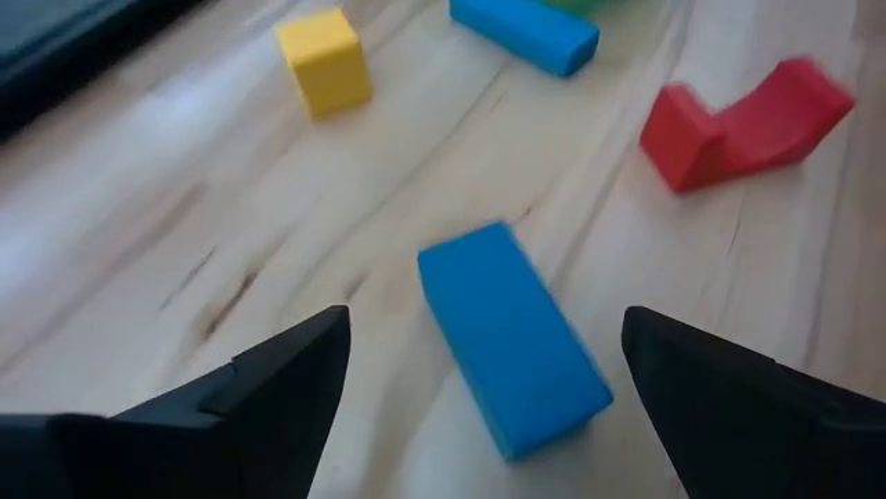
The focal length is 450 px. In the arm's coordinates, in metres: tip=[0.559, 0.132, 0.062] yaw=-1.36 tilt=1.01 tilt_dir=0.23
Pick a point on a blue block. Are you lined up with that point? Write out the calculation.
Blue block: at (536, 386)
Where the gripper would land if it went straight down: (486, 349)
Error right in the picture ≈ 0.012 m
Error up in the picture ≈ -0.010 m
Picture right, in the arm's axes = (cos(yaw), sin(yaw)) = (cos(-1.36), sin(-1.36)) = (0.209, -0.978)
Picture up, in the arm's axes = (-sin(yaw), cos(yaw)) = (0.978, 0.209)
Move = error right × picture right + error up × picture up = 0.012 × (0.209, -0.978) + (-0.010) × (0.978, 0.209) = (-0.007, -0.014) m
New position = tip + move = (0.559, 0.132) + (-0.007, -0.014) = (0.552, 0.118) m
Distance to move = √((-0.007)² + (-0.014)²) = 0.016 m
Lined up (within 0.02 m)? 0.016 < 0.02, so yes
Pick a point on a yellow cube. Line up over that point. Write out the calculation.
Yellow cube: at (319, 39)
Where the gripper would land if it went straight down: (486, 349)
Error right in the picture ≈ -0.062 m
Error up in the picture ≈ 0.129 m
Picture right, in the arm's axes = (cos(yaw), sin(yaw)) = (cos(-1.36), sin(-1.36)) = (0.209, -0.978)
Picture up, in the arm's axes = (-sin(yaw), cos(yaw)) = (0.978, 0.209)
Move = error right × picture right + error up × picture up = -0.062 × (0.209, -0.978) + 0.129 × (0.978, 0.209) = (0.113, 0.088) m
New position = tip + move = (0.559, 0.132) + (0.113, 0.088) = (0.672, 0.220) m
Distance to move = √(0.113² + 0.088²) = 0.143 m
Lined up to begin with (within 0.02 m)? 0.143 ≥ 0.02, so no
